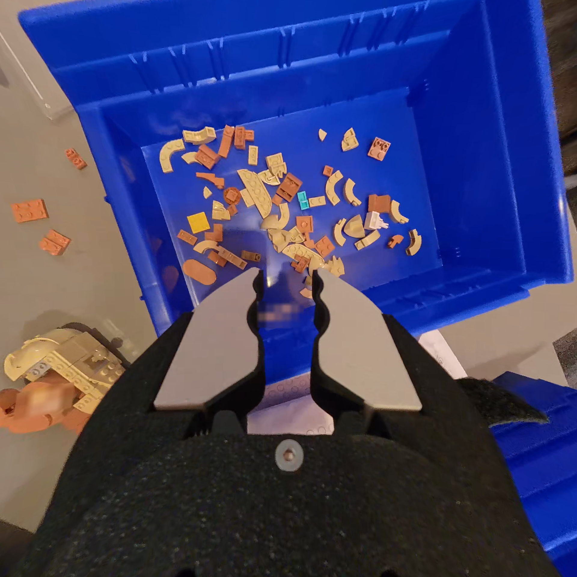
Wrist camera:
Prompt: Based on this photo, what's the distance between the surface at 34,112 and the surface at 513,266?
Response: approx. 16.4 inches

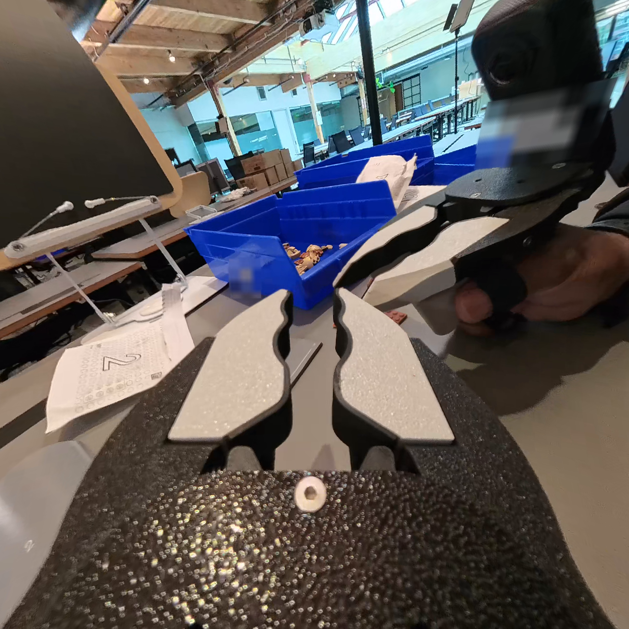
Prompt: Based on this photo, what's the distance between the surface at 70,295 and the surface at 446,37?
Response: approx. 272.5 inches

